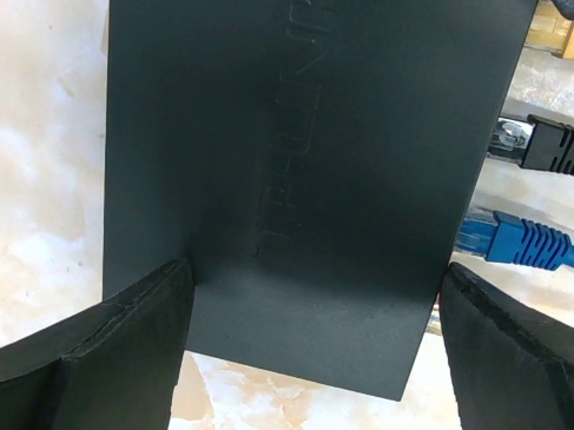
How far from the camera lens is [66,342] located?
8.9cm

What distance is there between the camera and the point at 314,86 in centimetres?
12.5

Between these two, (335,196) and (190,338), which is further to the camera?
(190,338)

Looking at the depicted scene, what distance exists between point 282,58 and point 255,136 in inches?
0.82

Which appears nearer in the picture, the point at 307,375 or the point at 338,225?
the point at 338,225

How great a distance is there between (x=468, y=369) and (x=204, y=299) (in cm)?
7.8

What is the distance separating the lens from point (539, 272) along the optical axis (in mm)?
162

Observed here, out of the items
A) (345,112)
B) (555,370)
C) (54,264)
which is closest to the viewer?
(555,370)

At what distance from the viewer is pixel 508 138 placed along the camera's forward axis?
0.424 ft

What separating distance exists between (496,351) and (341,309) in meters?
0.06

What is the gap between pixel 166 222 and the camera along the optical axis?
0.15m

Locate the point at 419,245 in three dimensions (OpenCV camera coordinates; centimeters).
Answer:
(3.6, 0.8, 13.6)

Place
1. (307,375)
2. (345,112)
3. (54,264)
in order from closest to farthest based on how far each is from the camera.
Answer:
(345,112) < (307,375) < (54,264)

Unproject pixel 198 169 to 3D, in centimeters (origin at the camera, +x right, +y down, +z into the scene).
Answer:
(-2.4, -1.2, 13.9)

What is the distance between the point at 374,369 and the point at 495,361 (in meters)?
0.06

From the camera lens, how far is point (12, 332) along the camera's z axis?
8.28 inches

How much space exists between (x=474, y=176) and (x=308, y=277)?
53 millimetres

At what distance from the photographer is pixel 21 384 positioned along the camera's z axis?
0.07 metres

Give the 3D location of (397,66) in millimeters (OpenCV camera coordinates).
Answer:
(26, -35, 119)

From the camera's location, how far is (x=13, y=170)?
0.588 ft

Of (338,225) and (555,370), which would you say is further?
(338,225)

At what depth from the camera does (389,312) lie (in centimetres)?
14.6

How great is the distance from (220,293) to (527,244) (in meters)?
0.09
